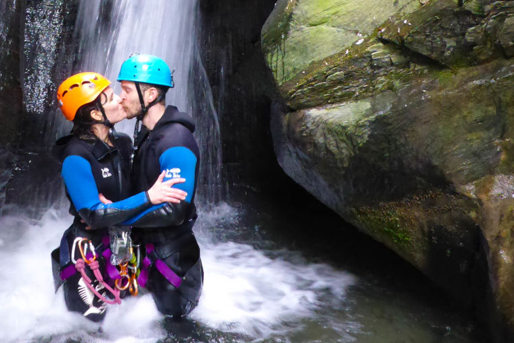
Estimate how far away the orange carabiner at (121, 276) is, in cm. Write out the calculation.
Opposite edges: (122, 264), (122, 291)
Physical size ≈ 19.0 cm
Size in pixels = 291 − 264 = 27 px
Focal length ≈ 470 px
Depth = focal length × physical size ÷ size in pixels = 470 × 19.0 ÷ 27 = 330.7 cm
